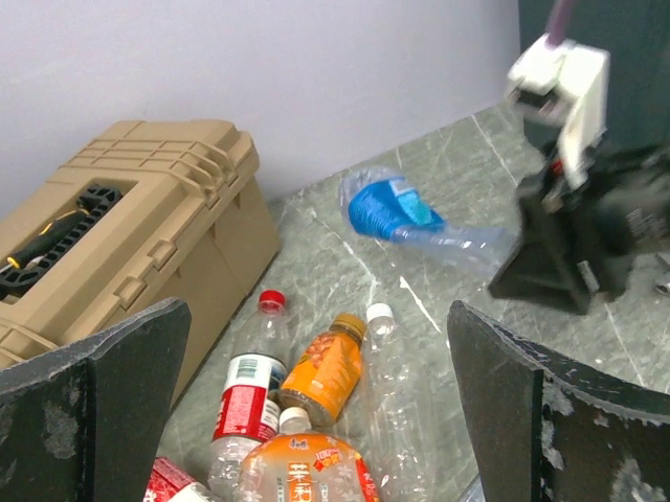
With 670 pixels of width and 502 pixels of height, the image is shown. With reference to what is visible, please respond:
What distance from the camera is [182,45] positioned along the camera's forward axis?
0.60 m

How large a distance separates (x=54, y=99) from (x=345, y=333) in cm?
48.5

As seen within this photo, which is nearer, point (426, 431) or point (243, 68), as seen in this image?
point (426, 431)

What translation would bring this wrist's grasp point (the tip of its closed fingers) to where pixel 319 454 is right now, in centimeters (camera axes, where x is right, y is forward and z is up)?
(-0.7, 23.0, -15.4)

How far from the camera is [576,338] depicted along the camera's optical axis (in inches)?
18.16

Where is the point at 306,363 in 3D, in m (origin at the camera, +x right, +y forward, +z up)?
(-0.028, 0.450, -0.112)

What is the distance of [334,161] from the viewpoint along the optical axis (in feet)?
2.52

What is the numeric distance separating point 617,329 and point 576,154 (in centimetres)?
28.9

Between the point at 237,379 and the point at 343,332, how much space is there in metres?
0.12

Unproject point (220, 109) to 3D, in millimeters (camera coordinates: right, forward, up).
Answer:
(-167, 659, 206)

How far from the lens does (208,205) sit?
48.7 cm

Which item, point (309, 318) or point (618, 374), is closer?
point (618, 374)

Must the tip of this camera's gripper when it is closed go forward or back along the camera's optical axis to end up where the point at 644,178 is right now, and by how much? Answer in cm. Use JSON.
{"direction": "forward", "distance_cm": 9.8}

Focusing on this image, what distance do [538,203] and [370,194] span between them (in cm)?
16.8

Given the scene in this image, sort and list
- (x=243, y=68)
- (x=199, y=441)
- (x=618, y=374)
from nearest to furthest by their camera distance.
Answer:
1. (x=618, y=374)
2. (x=199, y=441)
3. (x=243, y=68)

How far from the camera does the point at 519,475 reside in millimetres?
91

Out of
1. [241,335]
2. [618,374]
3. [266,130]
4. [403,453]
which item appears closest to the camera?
[403,453]

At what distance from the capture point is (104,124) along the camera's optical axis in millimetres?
624

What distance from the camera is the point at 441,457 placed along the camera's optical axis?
0.41 meters

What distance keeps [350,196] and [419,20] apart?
0.40 metres

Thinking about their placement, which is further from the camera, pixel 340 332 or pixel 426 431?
pixel 340 332

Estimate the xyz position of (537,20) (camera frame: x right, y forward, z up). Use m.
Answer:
(0.248, 0.549, 0.282)

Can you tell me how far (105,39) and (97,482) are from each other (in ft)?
2.02

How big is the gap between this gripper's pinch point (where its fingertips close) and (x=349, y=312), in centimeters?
41.5

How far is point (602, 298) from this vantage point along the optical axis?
0.936 feet

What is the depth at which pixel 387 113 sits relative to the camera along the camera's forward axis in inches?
29.42

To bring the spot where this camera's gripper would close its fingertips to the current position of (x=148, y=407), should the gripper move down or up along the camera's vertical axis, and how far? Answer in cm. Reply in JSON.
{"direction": "down", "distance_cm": 2.2}
